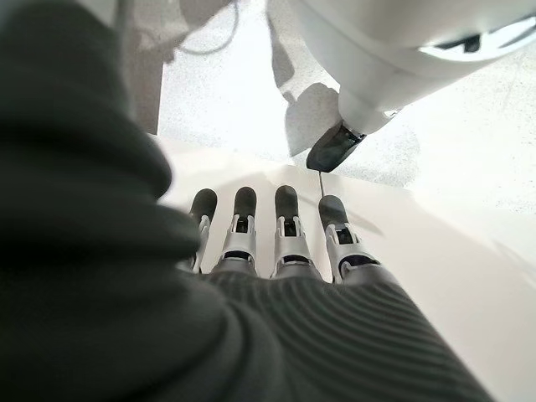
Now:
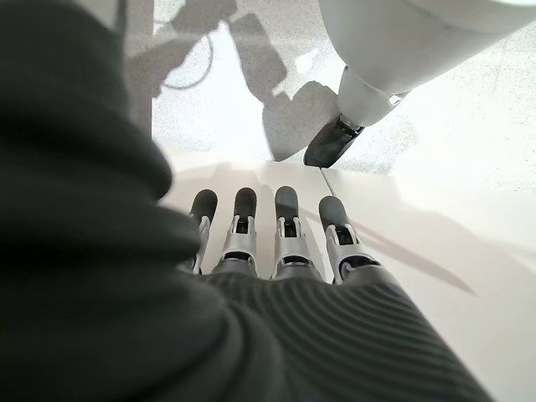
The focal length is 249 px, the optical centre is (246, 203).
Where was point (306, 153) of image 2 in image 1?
[308, 156]
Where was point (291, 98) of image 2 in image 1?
[296, 99]
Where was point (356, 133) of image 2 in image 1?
[359, 139]
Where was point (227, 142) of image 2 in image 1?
[231, 138]
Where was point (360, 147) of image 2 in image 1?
[363, 154]
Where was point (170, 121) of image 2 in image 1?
[177, 112]
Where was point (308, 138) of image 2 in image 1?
[312, 141]
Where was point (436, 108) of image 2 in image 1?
[443, 120]
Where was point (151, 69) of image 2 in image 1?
[162, 60]
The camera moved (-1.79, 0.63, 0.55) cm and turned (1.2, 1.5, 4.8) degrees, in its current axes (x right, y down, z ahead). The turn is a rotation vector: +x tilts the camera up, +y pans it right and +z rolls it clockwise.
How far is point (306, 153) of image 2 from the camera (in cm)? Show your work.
Match in image 1: (308, 156)
Lens distortion: small
With the camera's turn undone = (308, 156) rotated by (-1.2, -1.5, -4.8) degrees = (297, 157)
Parallax in x = 297 − 306 = -9 px, too small to triangulate
Depth by eye ≈ 51.0 cm
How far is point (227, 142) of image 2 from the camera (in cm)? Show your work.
Match in image 1: (231, 138)
Lens distortion: small
With the camera's turn undone = (231, 138) rotated by (-1.2, -1.5, -4.8) degrees = (219, 145)
Parallax in x = 219 − 227 = -8 px, too small to triangulate
Depth by eye ≈ 55.8 cm
